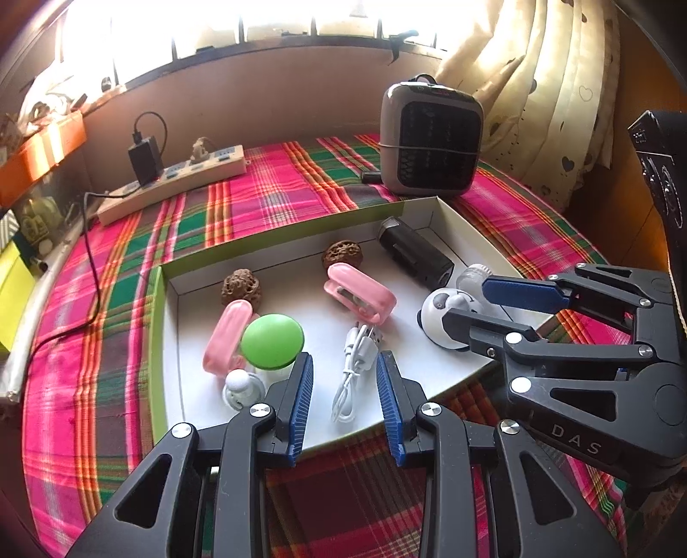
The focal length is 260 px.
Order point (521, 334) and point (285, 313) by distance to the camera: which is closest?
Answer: point (521, 334)
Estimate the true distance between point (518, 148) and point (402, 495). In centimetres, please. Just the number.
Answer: 80.0
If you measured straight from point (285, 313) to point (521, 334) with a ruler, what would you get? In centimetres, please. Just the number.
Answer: 14.2
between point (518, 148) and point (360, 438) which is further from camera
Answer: point (518, 148)
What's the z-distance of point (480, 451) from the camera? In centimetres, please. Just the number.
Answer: 6.2
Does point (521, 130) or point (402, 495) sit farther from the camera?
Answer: point (521, 130)
